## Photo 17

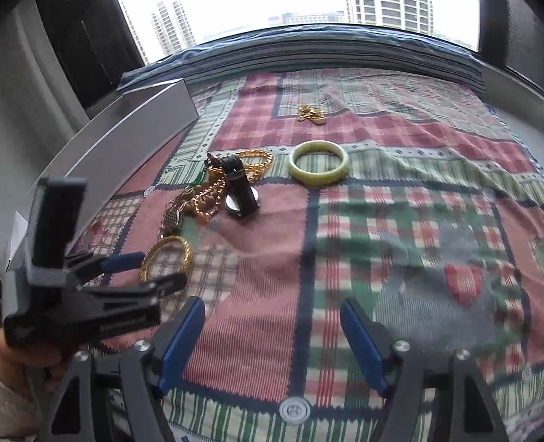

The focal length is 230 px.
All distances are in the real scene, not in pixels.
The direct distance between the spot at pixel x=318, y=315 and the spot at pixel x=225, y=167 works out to 152 millimetres.
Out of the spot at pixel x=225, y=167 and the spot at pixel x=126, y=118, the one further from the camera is the spot at pixel x=126, y=118.
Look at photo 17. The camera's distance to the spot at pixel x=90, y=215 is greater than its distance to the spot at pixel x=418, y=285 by 148 millimetres.
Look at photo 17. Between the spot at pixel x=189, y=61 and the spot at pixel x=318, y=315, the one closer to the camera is the spot at pixel x=318, y=315.
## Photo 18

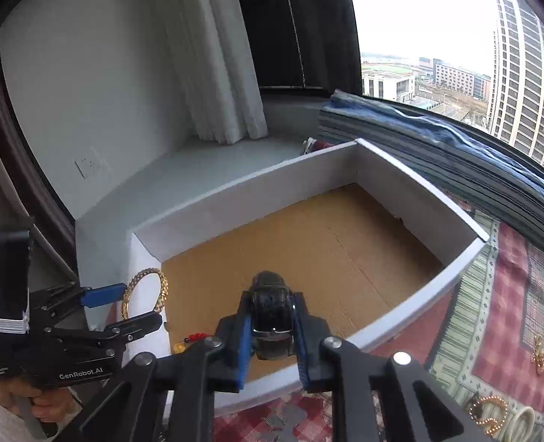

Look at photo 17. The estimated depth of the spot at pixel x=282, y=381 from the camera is 144 millimetres.
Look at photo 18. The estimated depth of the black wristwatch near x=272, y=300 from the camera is 103 millimetres.
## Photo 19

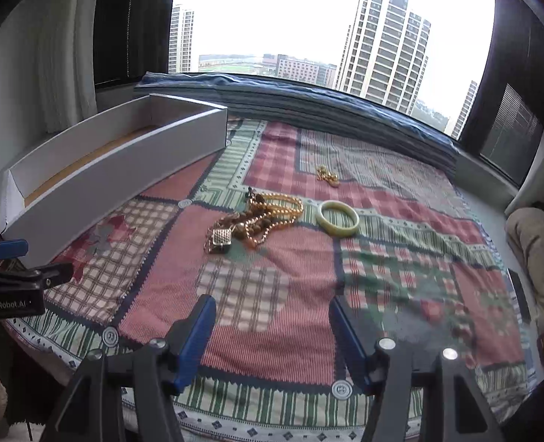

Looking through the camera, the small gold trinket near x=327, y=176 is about 471 millimetres away.
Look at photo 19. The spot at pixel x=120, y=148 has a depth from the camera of 286 millimetres.
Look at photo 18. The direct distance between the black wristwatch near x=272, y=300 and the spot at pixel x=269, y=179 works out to 316 millimetres.
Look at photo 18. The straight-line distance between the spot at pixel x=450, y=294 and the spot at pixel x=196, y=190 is 622 millimetres.
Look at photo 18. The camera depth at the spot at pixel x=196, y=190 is 602 millimetres.
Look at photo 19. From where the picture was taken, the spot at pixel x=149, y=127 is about 575 millimetres away.
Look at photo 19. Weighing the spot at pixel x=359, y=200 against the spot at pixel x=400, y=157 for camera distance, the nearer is the spot at pixel x=359, y=200.
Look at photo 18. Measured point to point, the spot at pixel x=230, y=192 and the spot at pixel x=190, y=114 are 716 millimetres apart.
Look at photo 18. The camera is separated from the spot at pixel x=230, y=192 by 385 millimetres.
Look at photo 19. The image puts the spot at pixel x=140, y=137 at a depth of 315 millimetres.
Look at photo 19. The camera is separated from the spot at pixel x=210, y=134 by 449 millimetres.
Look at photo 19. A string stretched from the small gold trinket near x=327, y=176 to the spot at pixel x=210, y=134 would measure 263 millimetres.
